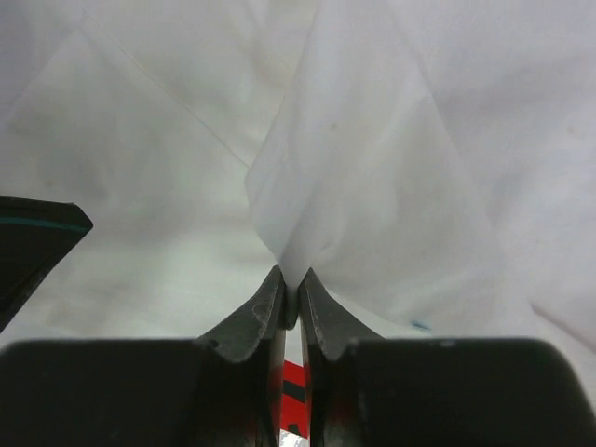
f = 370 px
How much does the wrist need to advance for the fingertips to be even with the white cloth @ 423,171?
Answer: 4.3 cm from the fingertips.
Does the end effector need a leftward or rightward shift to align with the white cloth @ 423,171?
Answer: My answer: right.
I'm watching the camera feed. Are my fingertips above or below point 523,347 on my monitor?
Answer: The fingertips appear above point 523,347 in the photo.
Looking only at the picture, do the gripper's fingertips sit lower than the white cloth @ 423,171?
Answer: Yes.
